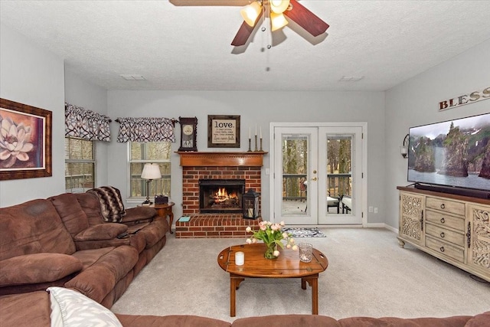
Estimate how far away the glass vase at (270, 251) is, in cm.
230.7
